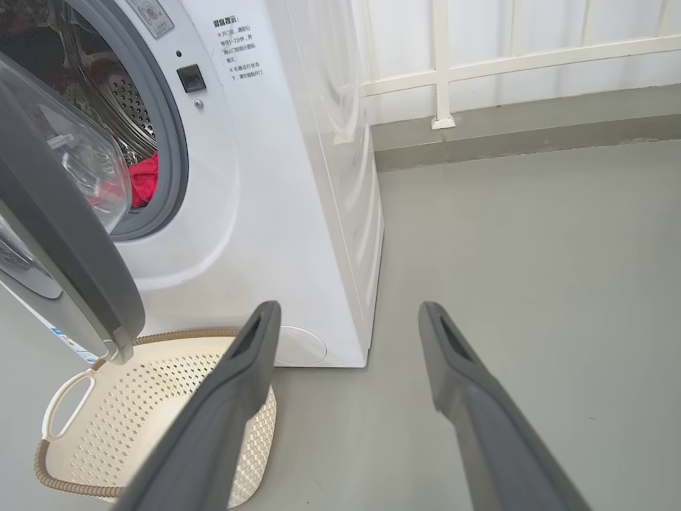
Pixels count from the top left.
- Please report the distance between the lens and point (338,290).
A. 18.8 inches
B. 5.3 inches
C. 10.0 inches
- A.
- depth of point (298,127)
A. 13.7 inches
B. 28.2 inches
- A.
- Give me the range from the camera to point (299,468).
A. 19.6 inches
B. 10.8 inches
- A.
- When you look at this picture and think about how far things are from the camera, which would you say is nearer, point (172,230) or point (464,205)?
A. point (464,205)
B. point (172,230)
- B.
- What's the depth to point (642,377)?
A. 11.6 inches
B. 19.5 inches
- B.
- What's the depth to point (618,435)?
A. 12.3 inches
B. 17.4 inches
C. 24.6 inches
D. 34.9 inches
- B.
